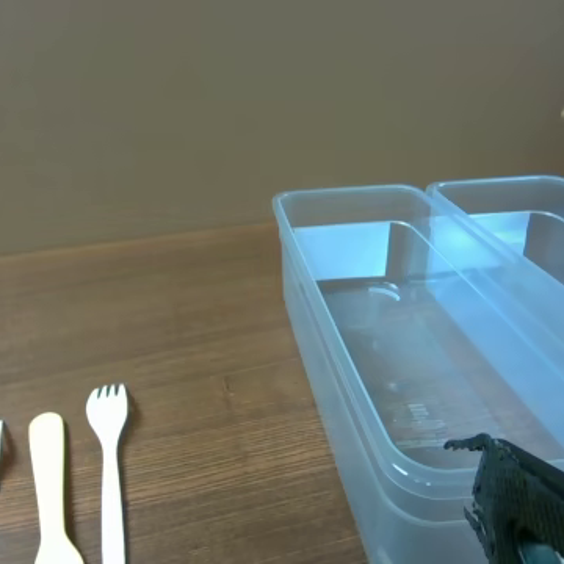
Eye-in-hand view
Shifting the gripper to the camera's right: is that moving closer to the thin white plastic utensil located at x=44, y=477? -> No
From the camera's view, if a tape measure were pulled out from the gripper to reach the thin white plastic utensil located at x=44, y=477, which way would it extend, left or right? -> Left
